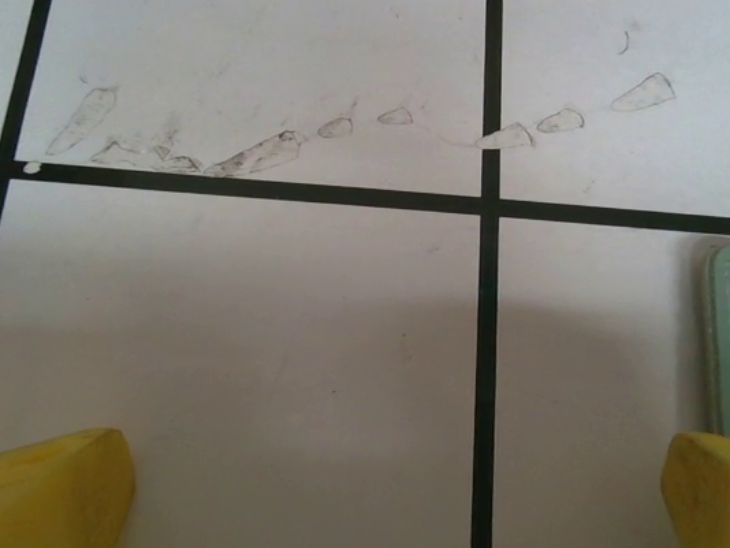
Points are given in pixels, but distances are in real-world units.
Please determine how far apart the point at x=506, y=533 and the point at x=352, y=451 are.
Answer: 3.2 cm
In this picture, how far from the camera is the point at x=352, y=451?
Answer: 10.2 cm
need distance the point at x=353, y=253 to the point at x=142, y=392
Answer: 4.8 cm
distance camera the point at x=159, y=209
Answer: 11.0 cm
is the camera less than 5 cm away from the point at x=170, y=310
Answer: no
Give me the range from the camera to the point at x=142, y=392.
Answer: 10.3 cm
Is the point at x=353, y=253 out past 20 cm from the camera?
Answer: no
